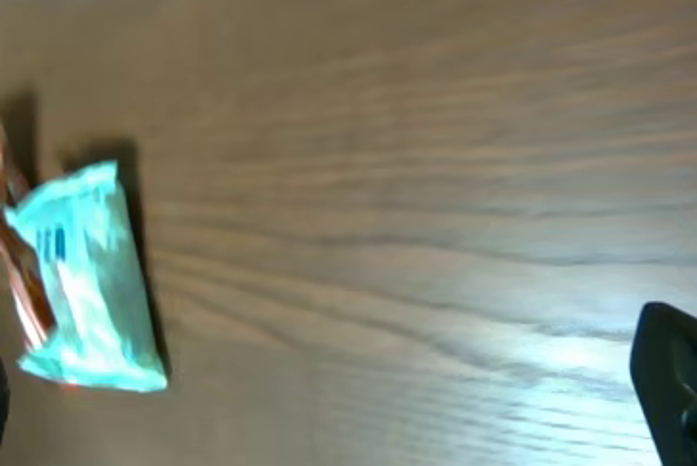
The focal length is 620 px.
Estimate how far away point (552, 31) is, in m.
0.20
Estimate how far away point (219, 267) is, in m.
0.31
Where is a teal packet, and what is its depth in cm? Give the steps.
Pixel: (96, 353)
Opposite edges: (49, 183), (96, 386)
Size in the image = sqrt((96 - 49)**2 + (386 - 183)**2) = 208 px
True size ~ 11.4 cm
Depth = focal length * true size / size in the image = 620 * 11.4 / 208 = 34.0 cm
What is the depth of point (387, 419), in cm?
26.5
